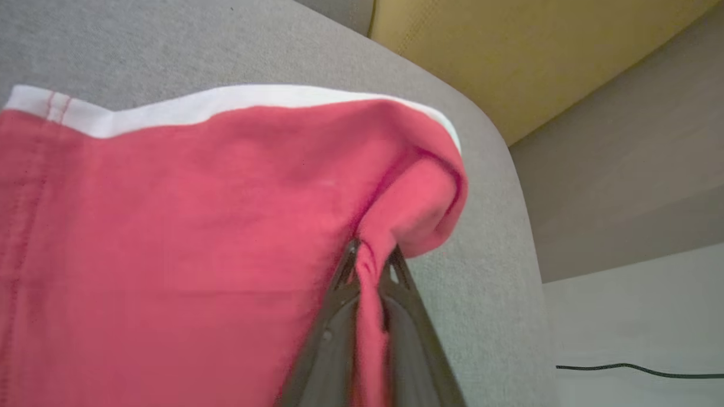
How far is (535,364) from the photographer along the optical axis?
210mm

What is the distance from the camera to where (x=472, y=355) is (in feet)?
0.592

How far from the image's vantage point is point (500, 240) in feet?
0.836

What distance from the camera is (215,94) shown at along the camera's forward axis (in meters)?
0.171

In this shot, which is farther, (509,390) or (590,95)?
(590,95)

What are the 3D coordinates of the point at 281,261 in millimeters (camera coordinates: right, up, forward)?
(-40, -29, 145)

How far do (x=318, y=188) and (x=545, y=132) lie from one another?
0.469 meters

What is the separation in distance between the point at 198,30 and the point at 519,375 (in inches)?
12.62

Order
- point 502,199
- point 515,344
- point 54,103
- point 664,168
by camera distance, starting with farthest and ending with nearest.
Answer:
point 664,168 → point 502,199 → point 515,344 → point 54,103

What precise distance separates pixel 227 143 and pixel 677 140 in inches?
19.07

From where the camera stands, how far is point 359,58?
0.884 feet

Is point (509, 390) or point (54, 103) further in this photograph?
point (509, 390)

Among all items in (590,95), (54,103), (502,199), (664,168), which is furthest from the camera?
(590,95)

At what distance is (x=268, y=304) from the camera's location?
0.134 meters

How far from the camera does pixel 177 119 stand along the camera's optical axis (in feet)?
0.515

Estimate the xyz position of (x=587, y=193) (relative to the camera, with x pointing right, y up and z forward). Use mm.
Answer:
(329, 15, 414)

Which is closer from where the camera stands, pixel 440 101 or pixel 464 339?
pixel 464 339

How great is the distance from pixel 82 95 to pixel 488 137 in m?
0.337

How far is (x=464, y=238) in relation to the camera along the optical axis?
0.747ft

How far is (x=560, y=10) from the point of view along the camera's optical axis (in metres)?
0.314

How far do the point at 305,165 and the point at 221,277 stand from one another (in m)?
0.072

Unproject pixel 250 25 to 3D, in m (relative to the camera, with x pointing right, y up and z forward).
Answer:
(-0.082, 0.131, 0.223)
